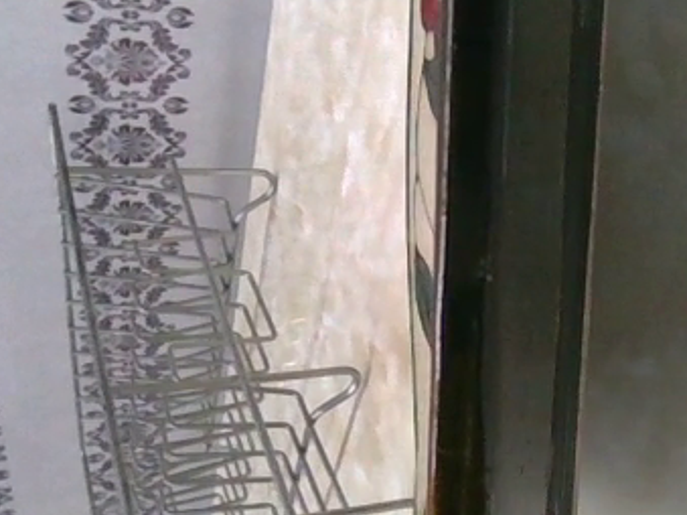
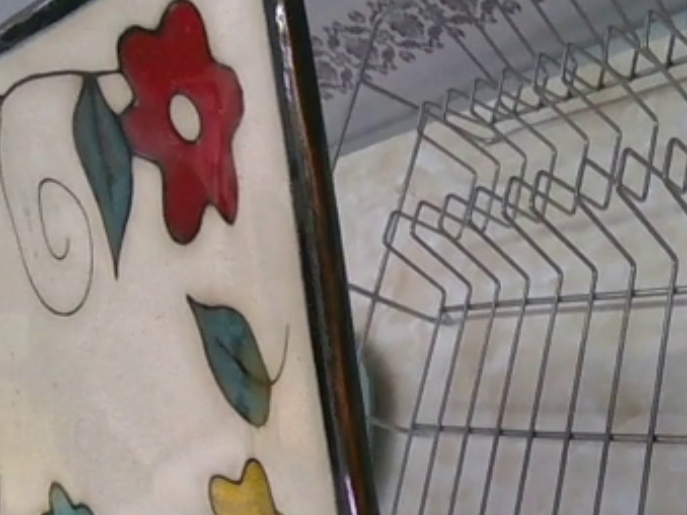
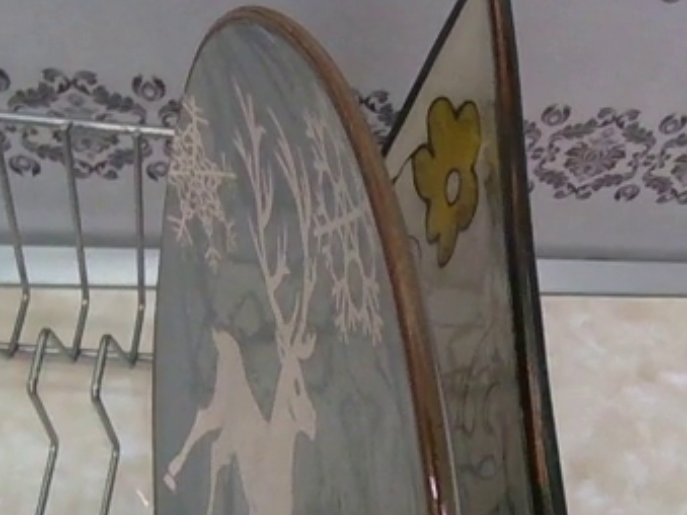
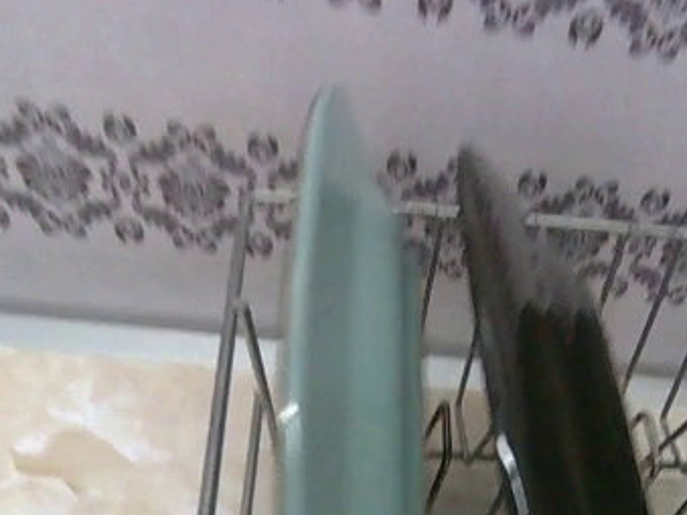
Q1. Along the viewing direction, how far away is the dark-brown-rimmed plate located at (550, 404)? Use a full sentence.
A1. The dark-brown-rimmed plate located at (550, 404) appears at a camera distance of 14.4 cm.

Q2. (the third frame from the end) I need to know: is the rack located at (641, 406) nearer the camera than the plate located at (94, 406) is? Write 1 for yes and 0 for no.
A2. 0

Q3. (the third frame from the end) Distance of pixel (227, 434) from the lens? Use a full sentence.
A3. The depth of pixel (227, 434) is 14.7 cm.

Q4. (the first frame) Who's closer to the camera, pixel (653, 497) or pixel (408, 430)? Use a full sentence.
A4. From the camera's viewpoint, the closer of pixel (653, 497) and pixel (408, 430) is pixel (653, 497).

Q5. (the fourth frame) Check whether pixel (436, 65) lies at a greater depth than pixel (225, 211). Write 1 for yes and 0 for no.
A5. 0

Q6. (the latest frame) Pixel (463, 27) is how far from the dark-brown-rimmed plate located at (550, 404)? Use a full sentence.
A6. Measured point to point, the dark-brown-rimmed plate located at (550, 404) and pixel (463, 27) are 20.1 cm apart.

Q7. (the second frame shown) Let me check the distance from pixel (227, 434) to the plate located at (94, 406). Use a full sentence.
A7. Measured in 3D, the distance from pixel (227, 434) to the plate located at (94, 406) is 5.3 cm.

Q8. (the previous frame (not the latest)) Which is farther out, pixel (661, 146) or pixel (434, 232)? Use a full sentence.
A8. For pixel (661, 146) versus pixel (434, 232), the deeper object is pixel (661, 146).

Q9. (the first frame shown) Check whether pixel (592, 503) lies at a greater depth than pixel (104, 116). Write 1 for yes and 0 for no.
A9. 0

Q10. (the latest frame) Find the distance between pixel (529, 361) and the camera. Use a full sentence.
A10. The image puts pixel (529, 361) at a depth of 14.7 cm.

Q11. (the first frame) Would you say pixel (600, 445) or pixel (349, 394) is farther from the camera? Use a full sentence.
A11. Between pixel (349, 394) and pixel (600, 445), the one that lies farther from the camera is pixel (349, 394).

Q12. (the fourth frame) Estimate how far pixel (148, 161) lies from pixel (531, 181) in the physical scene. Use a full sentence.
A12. The vector from pixel (531, 181) to pixel (148, 161) has a length of 16.8 cm.

